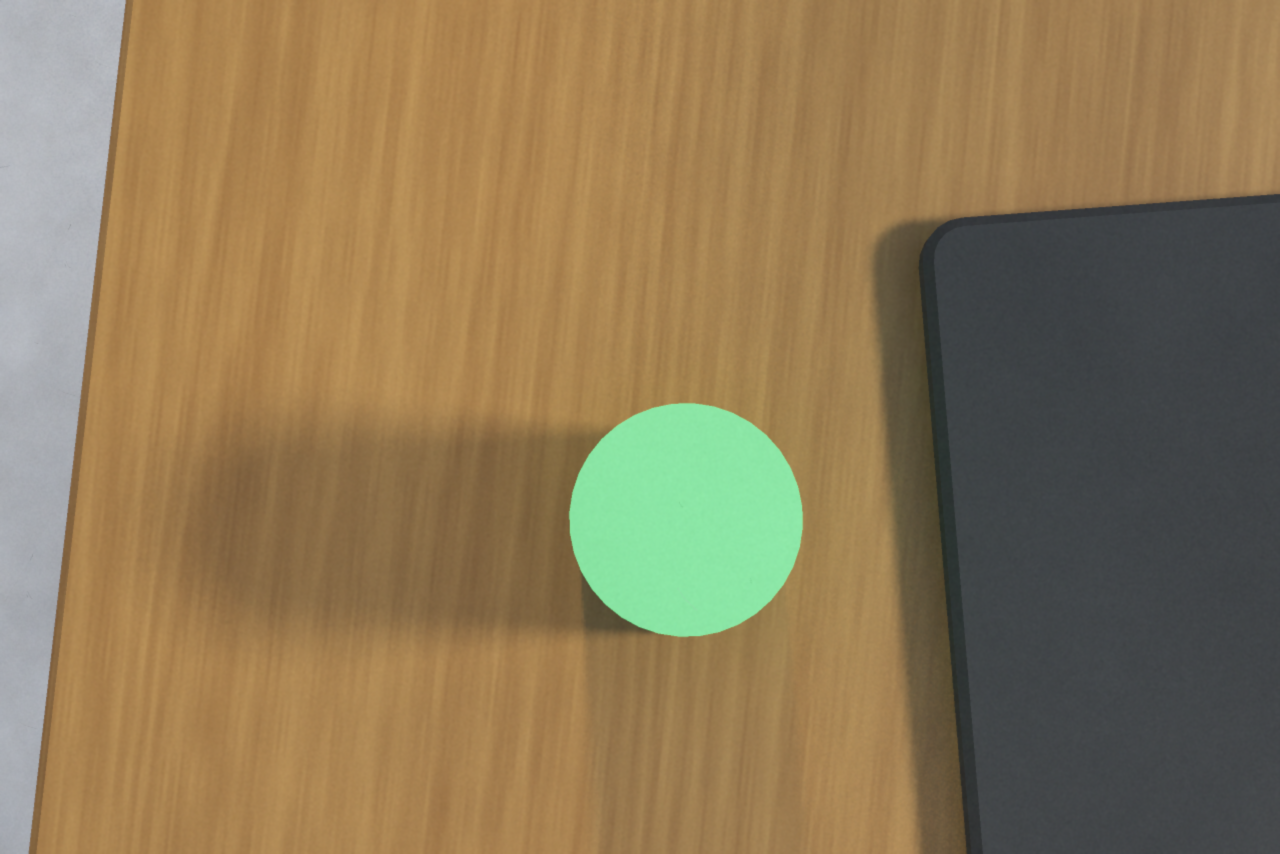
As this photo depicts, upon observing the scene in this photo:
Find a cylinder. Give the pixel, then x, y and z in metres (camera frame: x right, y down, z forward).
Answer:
(686, 519), at (0.008, 0.016, 0.471)

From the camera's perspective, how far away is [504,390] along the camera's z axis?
0.547 meters

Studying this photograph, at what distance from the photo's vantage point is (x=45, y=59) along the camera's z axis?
125.4 centimetres

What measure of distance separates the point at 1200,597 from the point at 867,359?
0.081 meters

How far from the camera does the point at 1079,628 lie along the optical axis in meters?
0.532

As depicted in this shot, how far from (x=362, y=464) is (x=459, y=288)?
1.59 inches

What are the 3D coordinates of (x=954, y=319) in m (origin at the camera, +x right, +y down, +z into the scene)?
(0.062, -0.021, 0.536)

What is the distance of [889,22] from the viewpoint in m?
0.552

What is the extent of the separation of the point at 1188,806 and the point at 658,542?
0.131 metres

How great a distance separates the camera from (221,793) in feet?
1.777

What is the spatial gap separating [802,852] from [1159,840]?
70 mm

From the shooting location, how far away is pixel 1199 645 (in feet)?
1.745

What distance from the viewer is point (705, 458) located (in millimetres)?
471

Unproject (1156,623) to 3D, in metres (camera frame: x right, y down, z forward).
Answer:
(0.101, 0.038, 0.532)

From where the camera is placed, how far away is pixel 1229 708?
20.91 inches
